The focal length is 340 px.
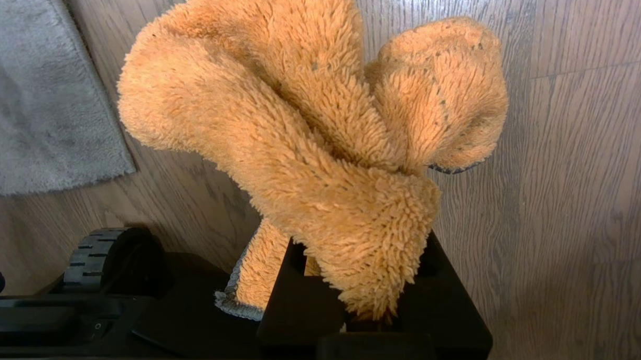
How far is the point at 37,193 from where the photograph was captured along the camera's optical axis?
1.662 ft

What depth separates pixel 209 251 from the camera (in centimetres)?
53.8

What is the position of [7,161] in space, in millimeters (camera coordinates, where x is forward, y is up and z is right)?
(461, 25, -428)

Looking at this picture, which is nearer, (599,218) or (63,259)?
(599,218)

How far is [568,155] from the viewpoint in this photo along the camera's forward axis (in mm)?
444

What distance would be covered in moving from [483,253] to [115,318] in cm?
49.6

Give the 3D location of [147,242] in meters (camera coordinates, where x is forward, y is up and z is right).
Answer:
(0.497, -0.091, -0.256)

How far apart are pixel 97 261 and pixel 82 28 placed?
0.926 feet

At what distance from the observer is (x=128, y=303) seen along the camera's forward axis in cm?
34.0

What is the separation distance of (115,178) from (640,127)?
714 mm

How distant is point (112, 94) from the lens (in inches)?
16.97

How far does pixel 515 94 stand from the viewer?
1.354 ft

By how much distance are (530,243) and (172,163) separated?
0.544 meters

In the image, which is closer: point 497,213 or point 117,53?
point 117,53

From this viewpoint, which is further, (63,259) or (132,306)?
(63,259)

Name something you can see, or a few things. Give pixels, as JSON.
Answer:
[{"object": "fluffy orange cloth", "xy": [306, 123]}]

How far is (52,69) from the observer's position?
405mm

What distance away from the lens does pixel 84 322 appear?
330 mm
